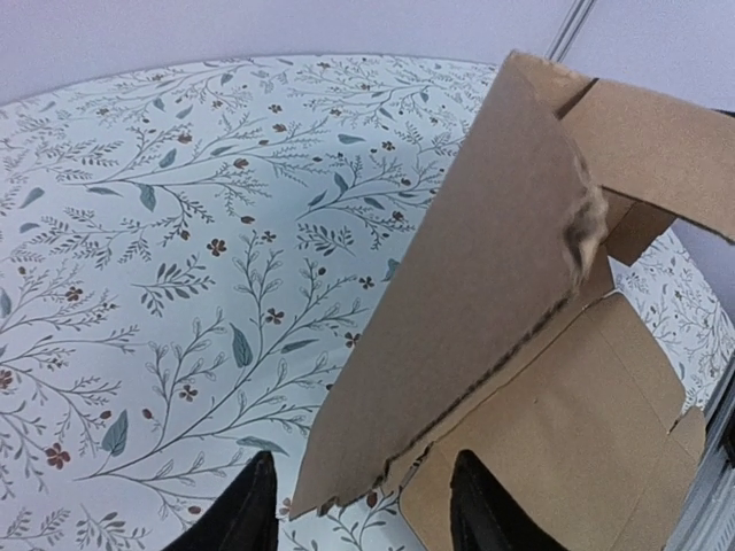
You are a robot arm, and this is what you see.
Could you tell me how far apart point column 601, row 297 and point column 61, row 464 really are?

51.6 centimetres

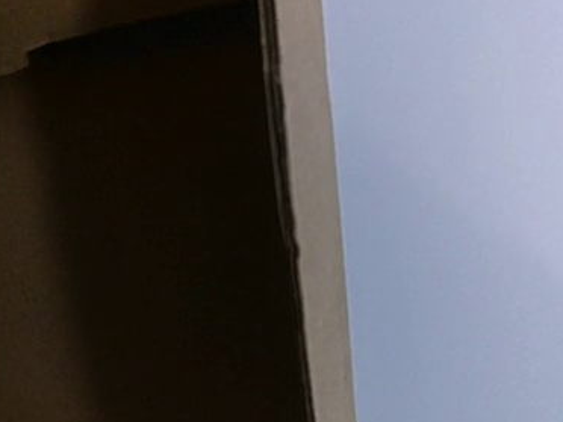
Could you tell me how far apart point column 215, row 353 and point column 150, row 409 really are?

3.1 centimetres

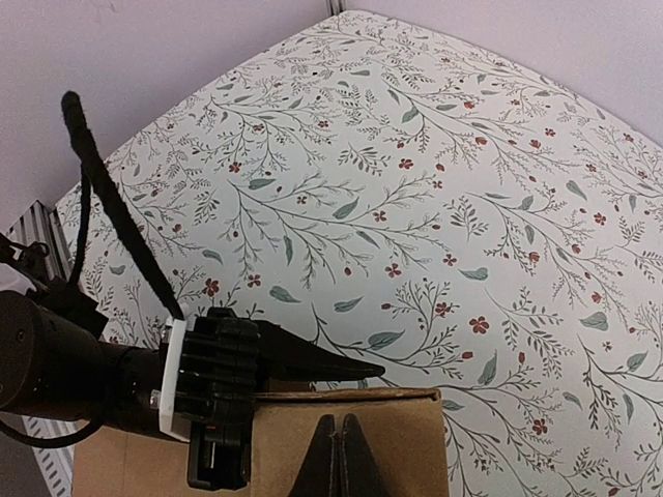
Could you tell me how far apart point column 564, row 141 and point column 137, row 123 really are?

68.1 centimetres

